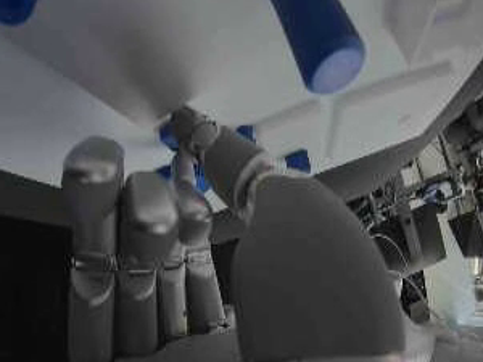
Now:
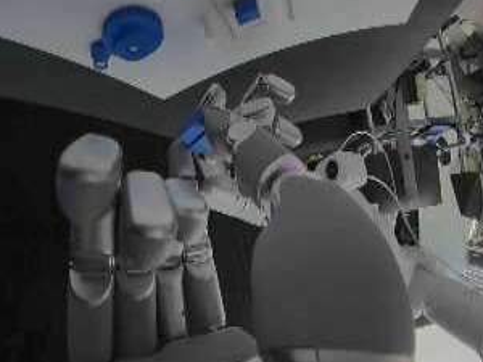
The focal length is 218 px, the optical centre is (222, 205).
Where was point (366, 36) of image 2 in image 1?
[384, 150]
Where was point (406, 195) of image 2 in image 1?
[411, 260]
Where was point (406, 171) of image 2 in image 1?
[408, 235]
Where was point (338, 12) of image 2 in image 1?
[369, 144]
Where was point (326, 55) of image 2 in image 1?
[347, 170]
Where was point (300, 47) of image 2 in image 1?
[327, 170]
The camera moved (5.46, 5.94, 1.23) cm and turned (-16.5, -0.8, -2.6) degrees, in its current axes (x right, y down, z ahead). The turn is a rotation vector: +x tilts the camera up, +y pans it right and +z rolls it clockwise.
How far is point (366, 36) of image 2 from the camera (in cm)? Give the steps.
Same point in image 1: (384, 150)
Lens distortion: too large to triangulate
Estimated depth: about 22.7 cm
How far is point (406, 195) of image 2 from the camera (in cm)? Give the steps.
Same point in image 1: (411, 260)
Lens distortion: too large to triangulate
Estimated depth: about 91.4 cm
